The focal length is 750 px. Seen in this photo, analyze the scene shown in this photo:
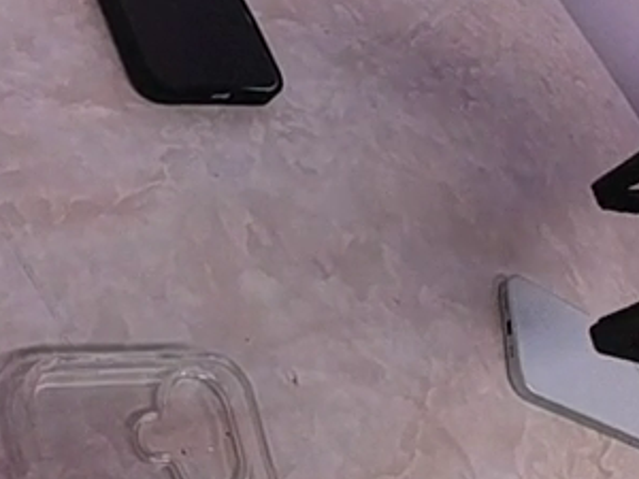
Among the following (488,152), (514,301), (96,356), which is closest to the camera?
(96,356)

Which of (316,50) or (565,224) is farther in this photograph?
(565,224)

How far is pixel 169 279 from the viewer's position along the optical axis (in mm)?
255

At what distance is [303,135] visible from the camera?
1.132ft

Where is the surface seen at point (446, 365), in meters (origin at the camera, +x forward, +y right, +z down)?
(0.318, 0.054, 0.054)

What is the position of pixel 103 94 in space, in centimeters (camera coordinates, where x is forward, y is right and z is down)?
(28.4, -8.5, -5.7)

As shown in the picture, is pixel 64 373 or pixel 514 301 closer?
pixel 64 373

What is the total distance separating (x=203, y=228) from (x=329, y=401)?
78 millimetres

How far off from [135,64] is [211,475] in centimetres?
16.4

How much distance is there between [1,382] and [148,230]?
81 millimetres

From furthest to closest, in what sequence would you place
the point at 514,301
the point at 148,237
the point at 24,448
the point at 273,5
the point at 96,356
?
the point at 273,5 → the point at 514,301 → the point at 148,237 → the point at 96,356 → the point at 24,448

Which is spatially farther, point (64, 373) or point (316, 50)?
point (316, 50)

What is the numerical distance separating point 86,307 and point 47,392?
0.108ft

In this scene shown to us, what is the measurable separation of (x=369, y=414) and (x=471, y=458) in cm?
5.3

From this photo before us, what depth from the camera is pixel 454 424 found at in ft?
0.99

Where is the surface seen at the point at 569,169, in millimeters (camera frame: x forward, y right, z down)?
(513, 176, -51)

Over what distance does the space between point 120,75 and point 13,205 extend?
0.276ft

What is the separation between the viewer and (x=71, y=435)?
203mm

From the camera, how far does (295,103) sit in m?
0.35

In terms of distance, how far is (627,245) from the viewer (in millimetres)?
508

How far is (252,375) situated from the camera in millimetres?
254

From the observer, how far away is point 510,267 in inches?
15.41

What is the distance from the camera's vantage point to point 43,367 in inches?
8.26
